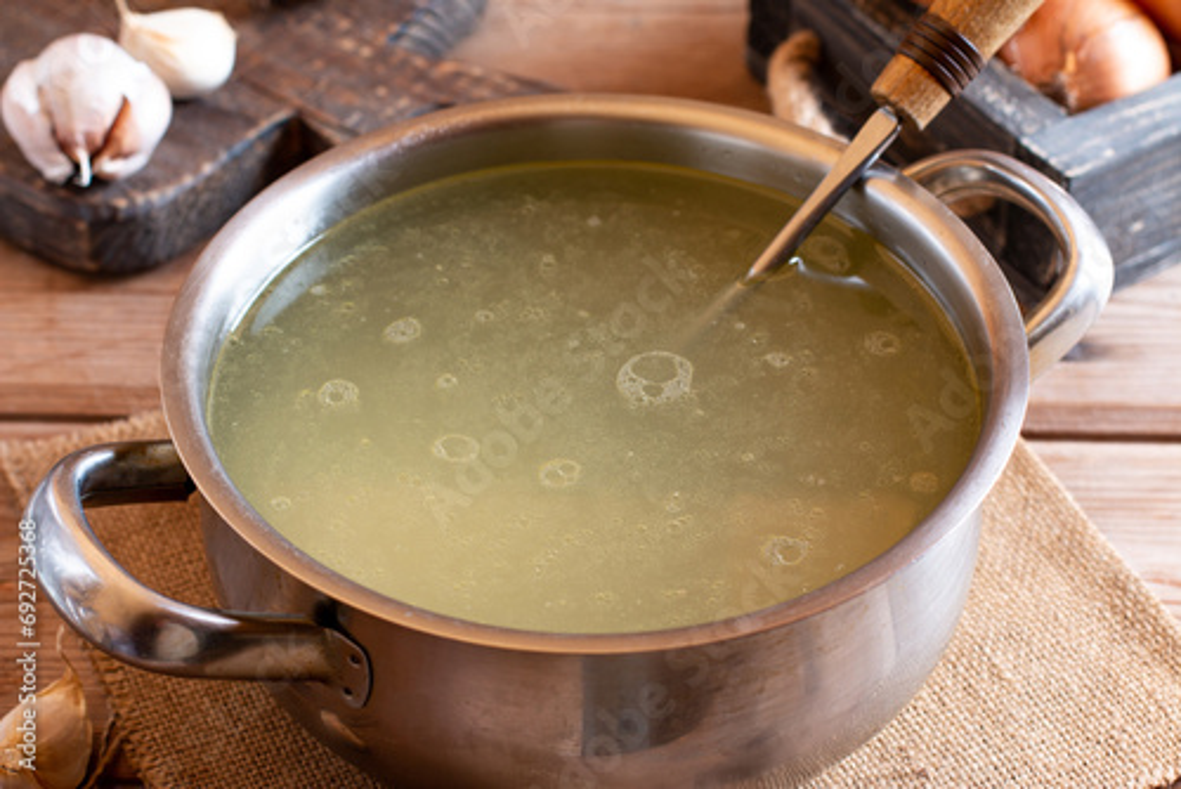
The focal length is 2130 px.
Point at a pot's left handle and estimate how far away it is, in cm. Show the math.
Pixel: (157, 613)
Edges: (34, 494), (360, 705)
Apparent size = √((360 − 34)² + (705 − 494)²) = 388 px
True size ≈ 9.6 cm
Distance from the camera = focal length × true size ÷ apparent size = 2130 × 9.6 ÷ 388 = 52.7 cm
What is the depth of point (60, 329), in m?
0.775
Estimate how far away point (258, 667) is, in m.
0.531
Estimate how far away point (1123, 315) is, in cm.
77.2
